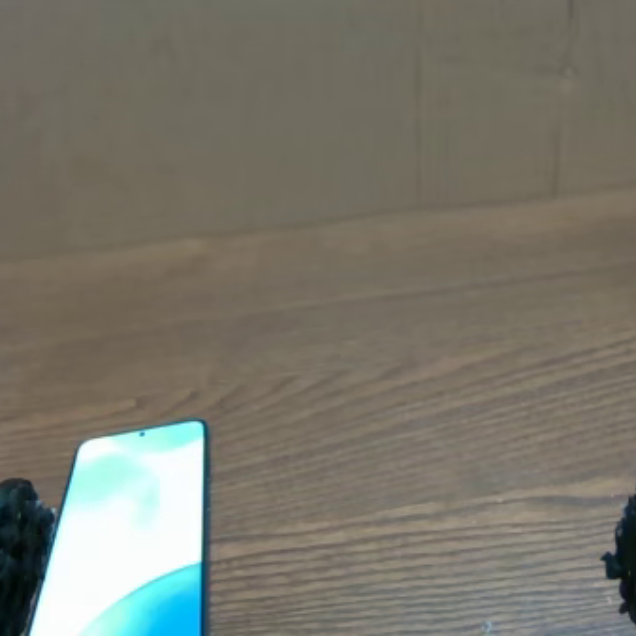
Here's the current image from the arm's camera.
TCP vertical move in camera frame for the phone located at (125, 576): Down.
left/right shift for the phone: 9.8 centimeters to the left.
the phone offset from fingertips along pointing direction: 12.2 centimeters.
